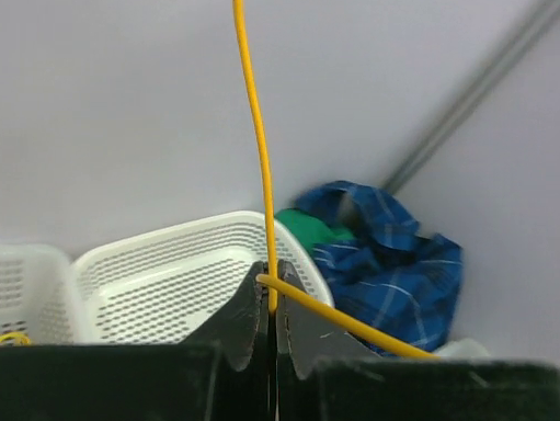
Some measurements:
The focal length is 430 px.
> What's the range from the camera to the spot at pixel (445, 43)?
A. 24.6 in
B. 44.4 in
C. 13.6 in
A
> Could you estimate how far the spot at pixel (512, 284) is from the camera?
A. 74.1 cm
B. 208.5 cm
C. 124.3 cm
A
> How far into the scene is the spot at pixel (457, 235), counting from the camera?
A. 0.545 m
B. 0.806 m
B
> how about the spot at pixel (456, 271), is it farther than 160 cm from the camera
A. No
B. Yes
A
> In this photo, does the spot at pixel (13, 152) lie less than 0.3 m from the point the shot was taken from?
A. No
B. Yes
A
